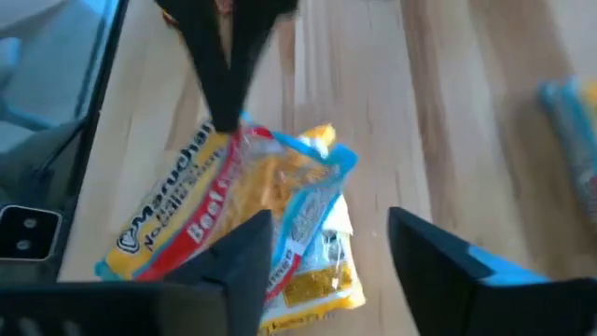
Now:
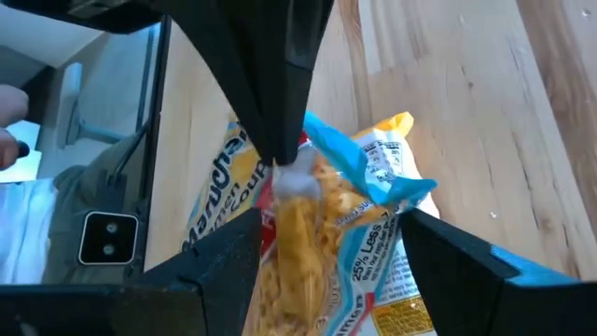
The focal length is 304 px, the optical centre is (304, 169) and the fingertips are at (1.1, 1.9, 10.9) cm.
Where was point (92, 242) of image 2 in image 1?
[5, 236]
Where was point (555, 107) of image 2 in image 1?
[425, 151]
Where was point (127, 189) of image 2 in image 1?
[52, 185]
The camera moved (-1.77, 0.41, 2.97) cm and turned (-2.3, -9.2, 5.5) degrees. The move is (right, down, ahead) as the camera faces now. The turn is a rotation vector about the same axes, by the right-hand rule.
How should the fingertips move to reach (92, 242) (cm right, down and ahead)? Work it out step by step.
In image 1: (5, 236)
Lens distortion: small
Without the rotation = (5, 236) rotated by (2.3, 9.2, -5.5) degrees = (96, 238)
Disparity in x = 96 - 92 = 4 px, too small to triangulate
Depth by eye ≈ 24.7 cm
Right of the camera ≈ -17.4 cm
Down from the camera ≈ 6.0 cm
Offset = (right, down, depth) - fingertips = (-17.4, 6.0, 24.7) - (1.1, 1.9, 10.9) = (-18.5, 4.1, 13.8) cm
If I closed now, would that point be between the fingertips? no
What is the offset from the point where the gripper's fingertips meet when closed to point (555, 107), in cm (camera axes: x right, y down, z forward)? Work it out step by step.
In image 1: (425, 151)
Lens distortion: small
Without the rotation = (425, 151) rotated by (2.3, 9.2, -5.5) degrees = (483, 122)
Disparity in x = 483 - 555 = -72 px
Pixels from centre = 483 - 304 = 179 px
Depth = (focal length * move right - pixels from centre * move ahead) / disparity = (304 * (-1.77) - 179 * 2.97) / (-72) = (-538.08 - 531.63) / (-72) = -1069.71 / (-72) = 14.9 cm
Right of the camera ≈ 12.5 cm
Down from the camera ≈ -3.1 cm
Offset = (right, down, depth) - fingertips = (12.5, -3.1, 14.9) - (1.1, 1.9, 10.9) = (11.4, -5.0, 4.0) cm
If I closed now, would that point be between the fingertips? no
